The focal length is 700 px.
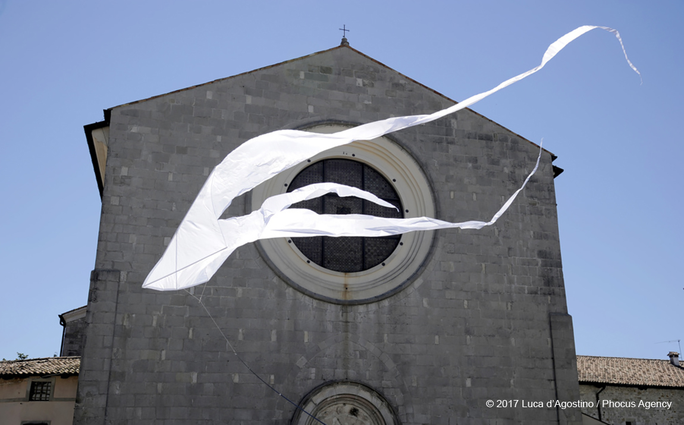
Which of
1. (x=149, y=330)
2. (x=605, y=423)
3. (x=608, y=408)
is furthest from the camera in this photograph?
(x=608, y=408)

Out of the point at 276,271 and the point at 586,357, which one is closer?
the point at 276,271

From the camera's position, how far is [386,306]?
1273 centimetres

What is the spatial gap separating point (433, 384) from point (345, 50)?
707 centimetres

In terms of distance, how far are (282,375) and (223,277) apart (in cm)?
199

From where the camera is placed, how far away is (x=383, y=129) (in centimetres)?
754

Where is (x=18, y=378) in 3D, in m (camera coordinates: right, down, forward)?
(-7.08, 3.63, 15.23)

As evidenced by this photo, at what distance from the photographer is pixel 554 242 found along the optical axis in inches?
556

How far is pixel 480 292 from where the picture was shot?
13.3 m

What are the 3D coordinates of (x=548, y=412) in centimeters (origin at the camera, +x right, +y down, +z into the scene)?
(379, 368, 1279)

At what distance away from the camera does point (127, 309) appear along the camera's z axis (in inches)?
461

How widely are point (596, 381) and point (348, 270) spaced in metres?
9.74

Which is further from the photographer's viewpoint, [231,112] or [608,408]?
[608,408]

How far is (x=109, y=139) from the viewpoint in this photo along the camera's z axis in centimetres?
1279

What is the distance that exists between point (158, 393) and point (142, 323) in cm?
119

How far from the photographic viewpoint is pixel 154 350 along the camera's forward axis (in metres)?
11.6

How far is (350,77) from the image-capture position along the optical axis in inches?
569

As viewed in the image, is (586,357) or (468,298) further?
(586,357)

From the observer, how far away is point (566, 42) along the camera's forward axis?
734 centimetres

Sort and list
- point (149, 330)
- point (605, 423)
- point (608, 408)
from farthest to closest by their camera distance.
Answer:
point (608, 408) > point (605, 423) > point (149, 330)

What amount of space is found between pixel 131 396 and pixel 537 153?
9315mm

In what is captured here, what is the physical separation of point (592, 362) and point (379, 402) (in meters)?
11.4

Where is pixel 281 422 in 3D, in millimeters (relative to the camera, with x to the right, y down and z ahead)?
(-1008, 3515, 11625)
